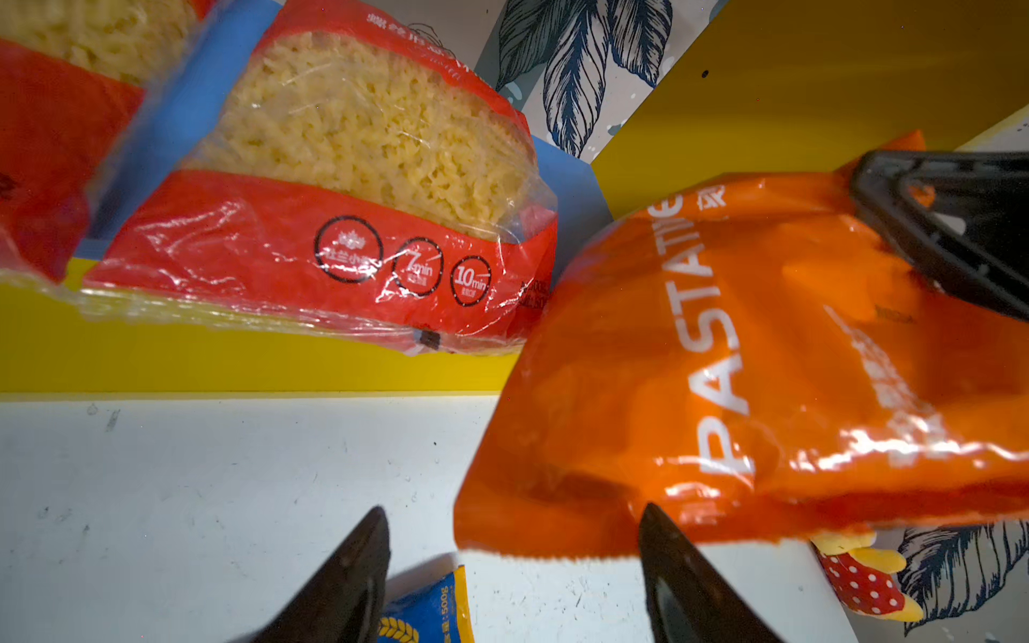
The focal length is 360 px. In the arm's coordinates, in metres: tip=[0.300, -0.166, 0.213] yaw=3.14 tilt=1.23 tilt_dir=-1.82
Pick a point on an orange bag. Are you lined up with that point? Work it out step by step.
Orange bag: pixel (748, 378)
Spot straight below the gripper: (470, 533)
Offset right in the image: about 0.051 m
Offset up in the image: about 0.032 m
Image right, in the arm's axes = (cos(yaw), sin(yaw)) = (cos(3.14), sin(3.14)) = (-1.000, 0.002)
Image up, in the arm's axes = (-sin(yaw), cos(yaw)) = (-0.002, -1.000)
Move = offset right * image right + offset up * image up = 0.051 * (-1.000, 0.002) + 0.032 * (-0.002, -1.000) = (-0.051, -0.032) m
New position = tip + move = (0.300, -0.166) + (-0.051, -0.032) = (0.249, -0.198) m
Distance to move = sqrt((-0.051)^2 + (-0.032)^2) = 0.060 m
Lined up (within 0.02 m)? 0.060 >= 0.02, so no
